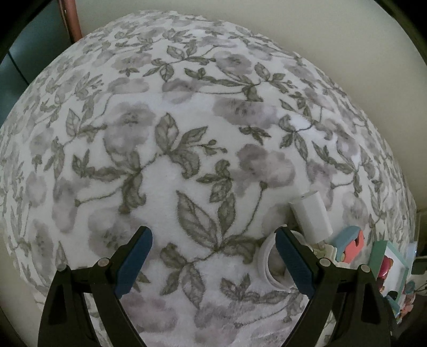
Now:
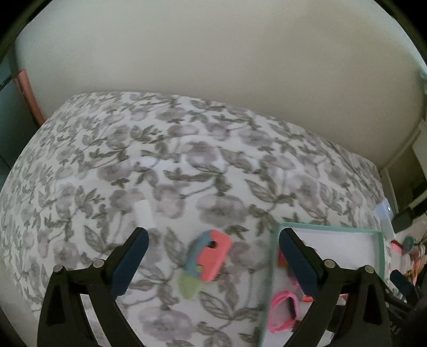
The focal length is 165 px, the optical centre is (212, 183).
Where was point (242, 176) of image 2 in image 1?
[367, 181]
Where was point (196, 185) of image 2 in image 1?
[341, 175]
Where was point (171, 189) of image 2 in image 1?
[324, 173]
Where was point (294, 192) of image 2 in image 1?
[386, 211]
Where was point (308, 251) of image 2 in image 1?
on the gripper
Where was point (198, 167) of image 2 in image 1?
[341, 155]
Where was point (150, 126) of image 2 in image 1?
[281, 74]
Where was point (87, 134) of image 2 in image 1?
[175, 46]
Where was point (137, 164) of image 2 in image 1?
[286, 118]
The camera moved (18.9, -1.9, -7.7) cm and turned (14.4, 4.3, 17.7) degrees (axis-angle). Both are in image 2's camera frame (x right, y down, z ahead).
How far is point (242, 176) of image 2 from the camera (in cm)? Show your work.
In image 1: (367, 181)
Lens distortion: too large to triangulate
Depth by eye ~ 28.5 cm
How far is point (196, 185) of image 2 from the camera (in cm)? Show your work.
In image 1: (341, 175)
Lens distortion: too large to triangulate
Depth by eye ~ 27.0 cm
